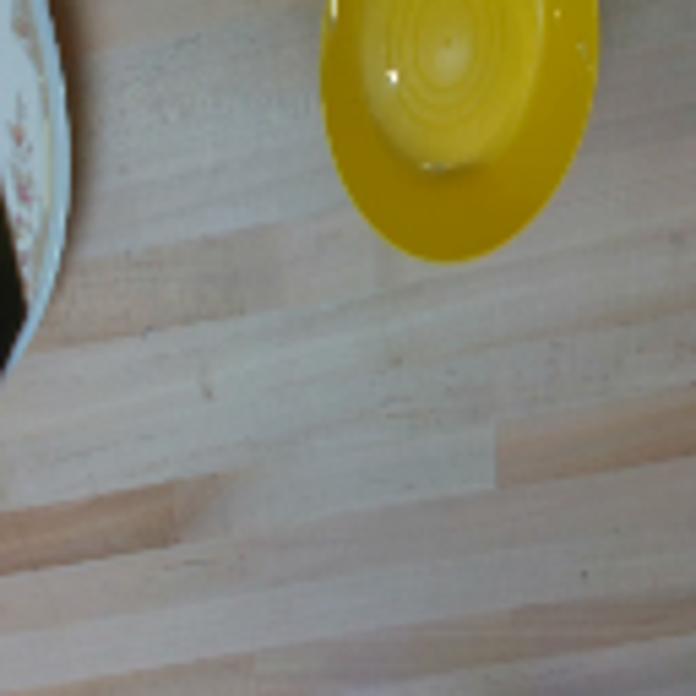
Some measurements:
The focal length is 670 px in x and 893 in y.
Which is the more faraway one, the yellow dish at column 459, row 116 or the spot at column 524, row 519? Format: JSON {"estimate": "spot at column 524, row 519"}
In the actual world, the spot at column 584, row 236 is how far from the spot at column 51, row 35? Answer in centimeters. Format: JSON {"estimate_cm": 27}
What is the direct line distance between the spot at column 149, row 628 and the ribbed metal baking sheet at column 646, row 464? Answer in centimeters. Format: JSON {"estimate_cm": null}
